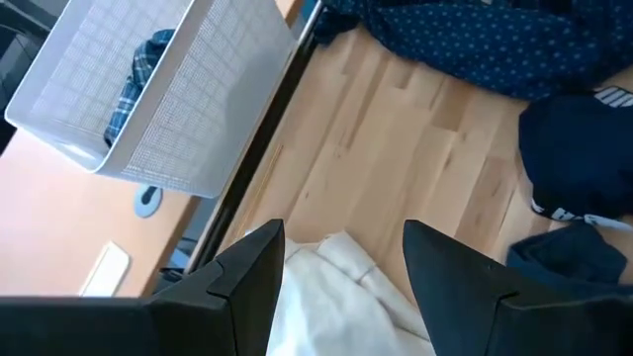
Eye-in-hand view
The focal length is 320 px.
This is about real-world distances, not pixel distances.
pixel (79, 26) to pixel (510, 254) dist	718 mm
pixel (412, 233) depth	97 mm
pixel (79, 26) camera distance	530 mm
farther item, pixel (510, 254) vs pixel (376, 217)	pixel (376, 217)
pixel (593, 127) depth estimate	336 mm
